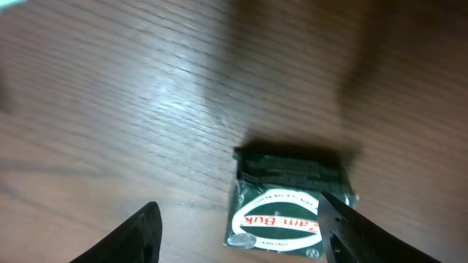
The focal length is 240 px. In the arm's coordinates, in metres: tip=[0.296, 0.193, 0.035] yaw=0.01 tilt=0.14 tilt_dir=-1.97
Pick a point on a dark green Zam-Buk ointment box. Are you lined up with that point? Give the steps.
Dark green Zam-Buk ointment box: at (281, 182)
Going straight down, the gripper lands at: (236, 148)
Gap right in the picture ≈ 0.024 m
Gap up in the picture ≈ -0.007 m
Picture right, in the arm's axes = (cos(yaw), sin(yaw)) = (cos(0.01), sin(0.01)) = (1.000, 0.010)
Picture up, in the arm's axes = (-sin(yaw), cos(yaw)) = (-0.010, 1.000)
Move = gap right · picture right + gap up · picture up = 0.024 · (1.000, 0.010) + (-0.007) · (-0.010, 1.000) = (0.024, -0.007) m
Goal = tip + move = (0.296, 0.193) + (0.024, -0.007) = (0.320, 0.186) m
Length of the move = √(0.024² + (-0.007)²) = 0.025 m
Lined up (within 0.02 m)? 0.025 ≥ 0.02, so no
